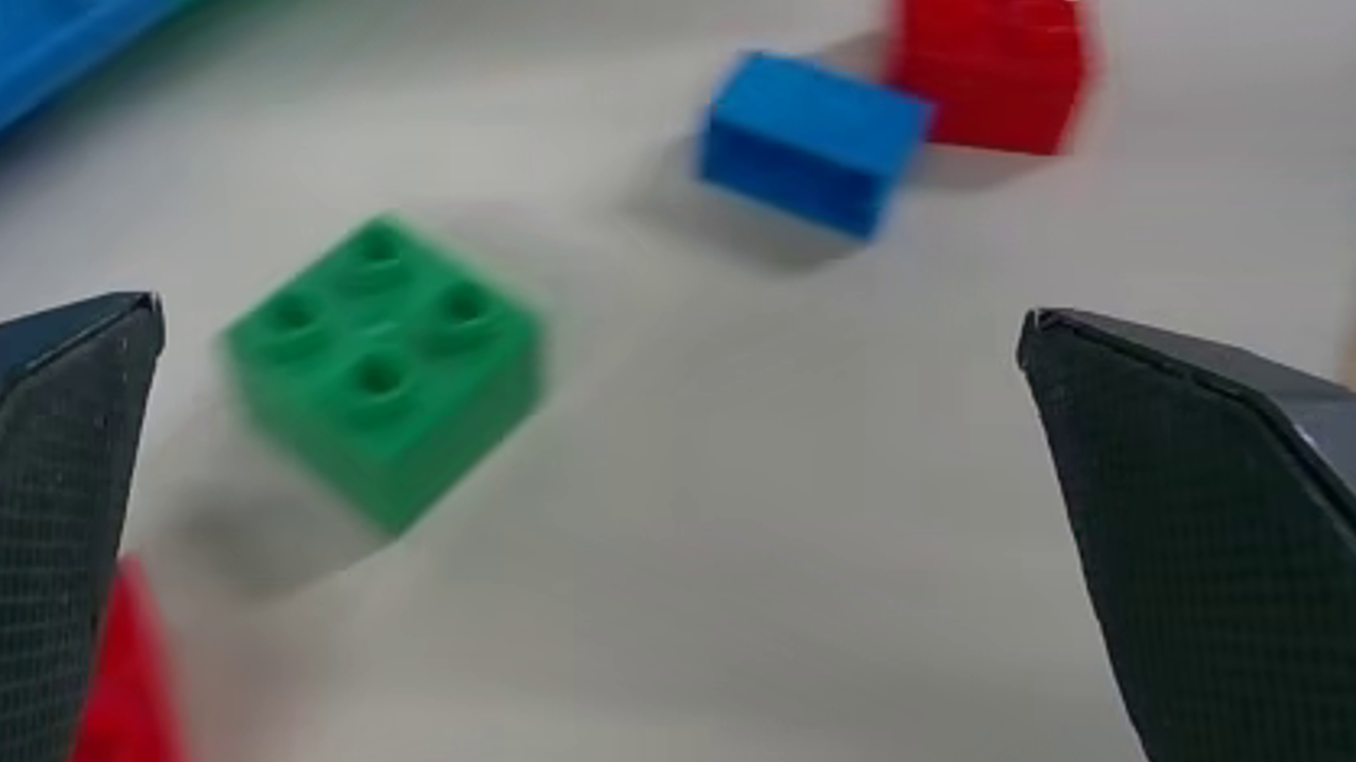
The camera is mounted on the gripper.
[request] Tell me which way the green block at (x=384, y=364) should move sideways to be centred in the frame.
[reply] right
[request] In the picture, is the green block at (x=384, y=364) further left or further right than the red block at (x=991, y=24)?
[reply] left
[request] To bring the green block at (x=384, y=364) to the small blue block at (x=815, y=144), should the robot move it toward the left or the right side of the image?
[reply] right
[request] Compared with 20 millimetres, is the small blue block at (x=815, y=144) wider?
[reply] yes
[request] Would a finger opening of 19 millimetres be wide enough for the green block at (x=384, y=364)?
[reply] no
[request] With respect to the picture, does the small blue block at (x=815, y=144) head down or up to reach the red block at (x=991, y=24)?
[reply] up
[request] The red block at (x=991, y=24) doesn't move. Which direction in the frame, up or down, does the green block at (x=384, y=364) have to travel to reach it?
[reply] up
